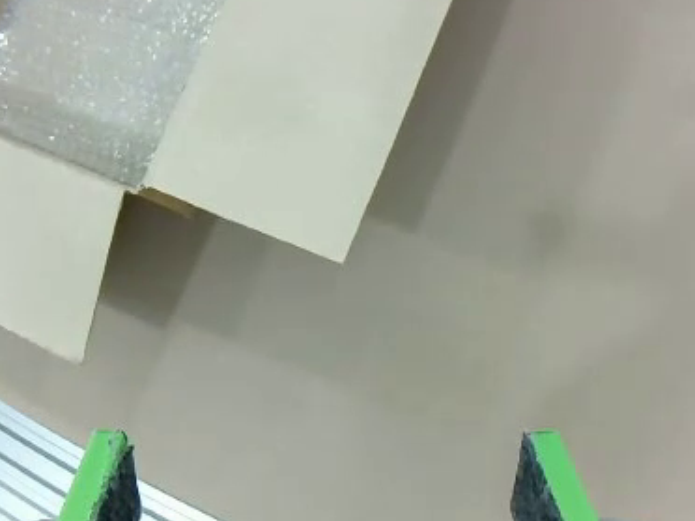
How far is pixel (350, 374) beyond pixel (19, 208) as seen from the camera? 3in
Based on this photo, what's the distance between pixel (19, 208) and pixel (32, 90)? 6in
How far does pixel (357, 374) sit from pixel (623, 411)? 8in
